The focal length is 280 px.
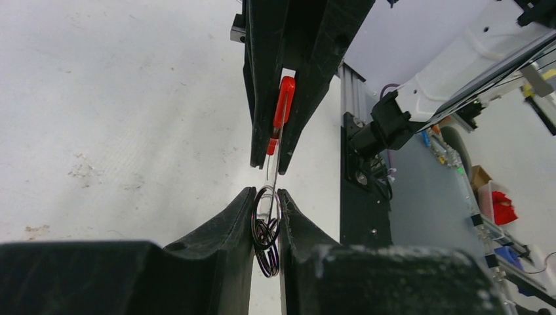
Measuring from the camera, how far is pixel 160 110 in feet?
1.21

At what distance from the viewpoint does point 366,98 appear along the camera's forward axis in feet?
2.57

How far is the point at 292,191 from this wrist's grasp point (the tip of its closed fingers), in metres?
0.29

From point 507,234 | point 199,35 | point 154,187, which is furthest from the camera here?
point 507,234

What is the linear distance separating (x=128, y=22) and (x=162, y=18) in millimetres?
65

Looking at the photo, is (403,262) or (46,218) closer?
(403,262)

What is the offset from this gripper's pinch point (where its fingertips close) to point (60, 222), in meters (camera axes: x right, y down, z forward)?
(-0.187, 0.038, 0.101)

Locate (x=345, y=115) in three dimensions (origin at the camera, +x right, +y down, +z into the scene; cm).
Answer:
(15.7, -10.3, 64.7)

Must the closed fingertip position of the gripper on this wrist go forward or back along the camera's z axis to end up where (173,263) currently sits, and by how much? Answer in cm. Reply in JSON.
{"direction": "back", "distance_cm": 10.8}

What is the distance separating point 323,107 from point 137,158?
1.354 ft

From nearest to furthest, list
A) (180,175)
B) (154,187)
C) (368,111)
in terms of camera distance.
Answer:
(154,187) < (180,175) < (368,111)

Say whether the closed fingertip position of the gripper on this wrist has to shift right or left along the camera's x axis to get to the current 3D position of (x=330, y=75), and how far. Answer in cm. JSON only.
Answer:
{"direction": "right", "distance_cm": 3.3}

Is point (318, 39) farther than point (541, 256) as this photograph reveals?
No

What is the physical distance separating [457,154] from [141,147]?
1.03 m

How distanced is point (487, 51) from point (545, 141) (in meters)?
2.29

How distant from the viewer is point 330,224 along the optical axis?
1.478 feet

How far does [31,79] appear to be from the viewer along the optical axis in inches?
11.61

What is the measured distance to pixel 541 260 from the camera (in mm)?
843

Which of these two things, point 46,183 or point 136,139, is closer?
point 46,183

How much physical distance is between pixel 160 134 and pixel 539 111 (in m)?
2.69

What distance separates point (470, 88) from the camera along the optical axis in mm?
611

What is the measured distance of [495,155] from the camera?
7.277ft

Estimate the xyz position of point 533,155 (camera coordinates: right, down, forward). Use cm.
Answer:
(186.0, -4.2, 202.9)

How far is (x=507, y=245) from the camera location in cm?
82.7

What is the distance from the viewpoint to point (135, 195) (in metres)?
0.30

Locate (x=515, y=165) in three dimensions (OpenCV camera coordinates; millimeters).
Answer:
(1790, 30, 2096)

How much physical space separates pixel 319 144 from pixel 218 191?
0.813ft
